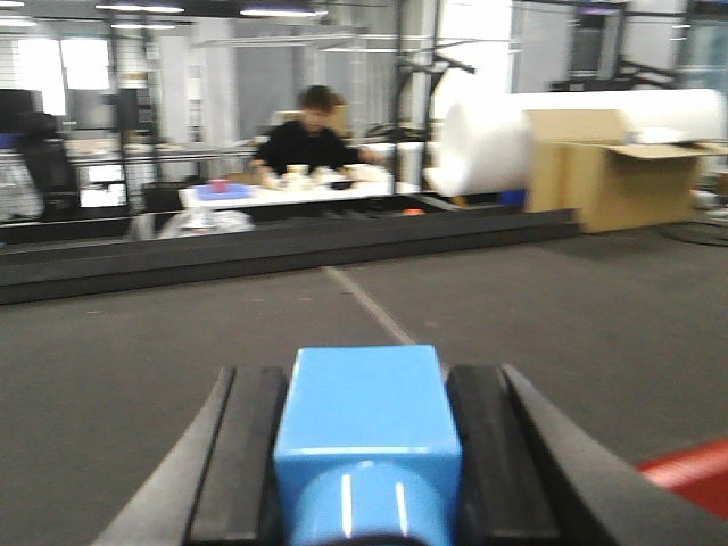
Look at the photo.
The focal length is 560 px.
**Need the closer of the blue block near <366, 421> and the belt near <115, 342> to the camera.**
blue block

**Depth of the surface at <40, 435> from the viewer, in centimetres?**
68.6

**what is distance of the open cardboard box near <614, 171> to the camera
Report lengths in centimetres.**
147.5

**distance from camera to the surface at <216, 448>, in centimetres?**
8.7

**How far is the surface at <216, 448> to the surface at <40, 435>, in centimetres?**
72.7

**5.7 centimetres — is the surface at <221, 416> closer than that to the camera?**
no

